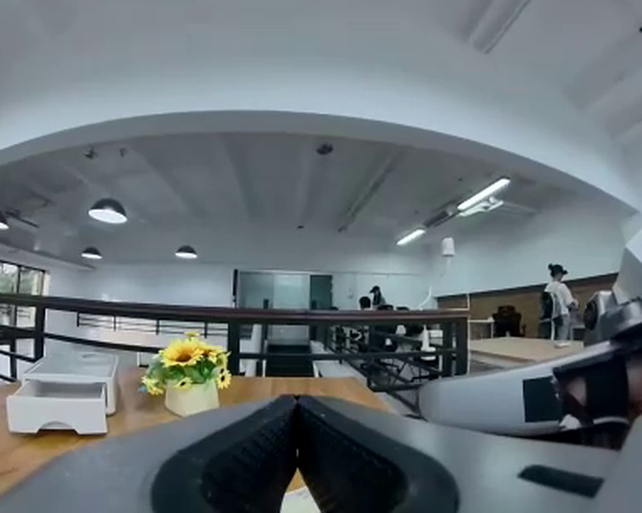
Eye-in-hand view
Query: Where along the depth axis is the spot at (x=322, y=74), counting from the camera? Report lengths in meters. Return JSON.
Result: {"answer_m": 1.54}
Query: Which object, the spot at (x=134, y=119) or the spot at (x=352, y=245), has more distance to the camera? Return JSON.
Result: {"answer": "spot at (x=352, y=245)"}
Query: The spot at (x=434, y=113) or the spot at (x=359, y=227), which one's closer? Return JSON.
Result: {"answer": "spot at (x=434, y=113)"}
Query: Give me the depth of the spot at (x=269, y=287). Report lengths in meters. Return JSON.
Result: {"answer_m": 6.35}
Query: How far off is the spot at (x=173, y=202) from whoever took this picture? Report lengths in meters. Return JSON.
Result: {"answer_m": 5.02}
